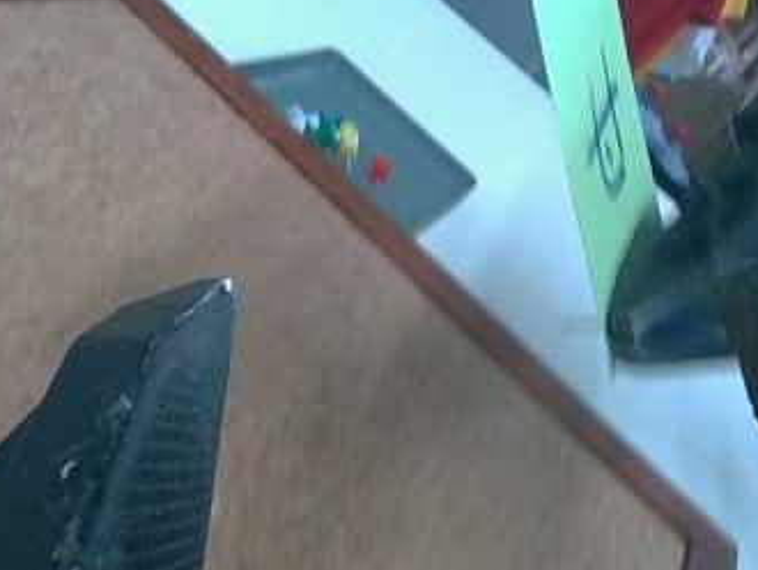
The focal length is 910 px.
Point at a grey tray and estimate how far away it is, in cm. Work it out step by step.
Pixel: (318, 81)
Opposite edges: (282, 57), (447, 210)
Size in pixels = √((447 − 282)² + (210 − 57)²) = 225 px
True size ≈ 9.7 cm
Distance from the camera = focal length × true size / size in pixels = 910 × 9.7 / 225 = 39.2 cm
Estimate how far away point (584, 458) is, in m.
0.28
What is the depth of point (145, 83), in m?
0.28
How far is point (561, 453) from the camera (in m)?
0.27
